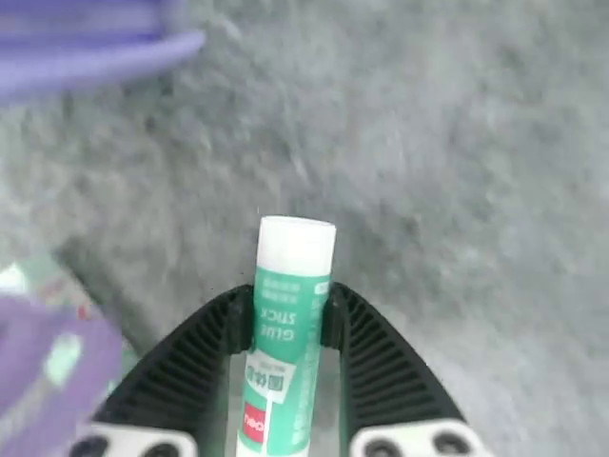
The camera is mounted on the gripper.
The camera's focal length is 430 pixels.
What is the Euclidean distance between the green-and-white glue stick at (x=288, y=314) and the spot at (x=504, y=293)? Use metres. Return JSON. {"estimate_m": 0.069}
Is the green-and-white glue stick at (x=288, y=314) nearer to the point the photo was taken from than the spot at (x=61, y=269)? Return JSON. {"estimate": true}
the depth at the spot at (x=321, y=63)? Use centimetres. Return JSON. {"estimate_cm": 12.7}
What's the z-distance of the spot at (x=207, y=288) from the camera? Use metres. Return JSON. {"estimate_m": 0.141}
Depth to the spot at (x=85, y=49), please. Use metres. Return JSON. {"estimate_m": 0.131}
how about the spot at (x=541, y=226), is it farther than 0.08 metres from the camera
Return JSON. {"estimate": true}
